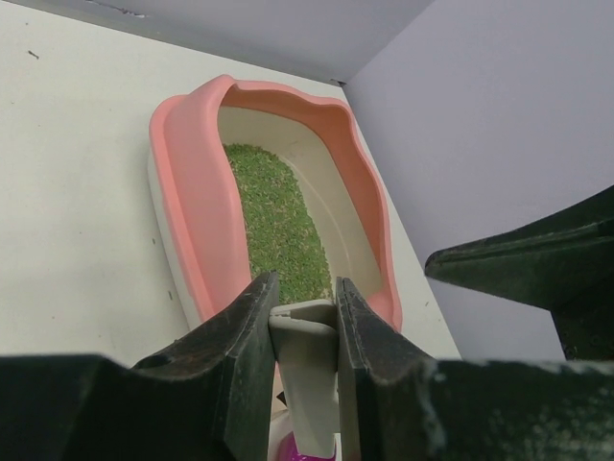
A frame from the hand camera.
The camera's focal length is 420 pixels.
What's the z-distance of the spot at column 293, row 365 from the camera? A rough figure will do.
14 centimeters

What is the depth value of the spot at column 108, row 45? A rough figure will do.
55 centimeters

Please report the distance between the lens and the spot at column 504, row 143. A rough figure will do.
70 centimeters

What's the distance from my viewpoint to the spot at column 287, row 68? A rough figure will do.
82 centimeters

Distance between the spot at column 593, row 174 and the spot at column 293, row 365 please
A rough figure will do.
66 centimeters

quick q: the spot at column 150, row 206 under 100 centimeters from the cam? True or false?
true

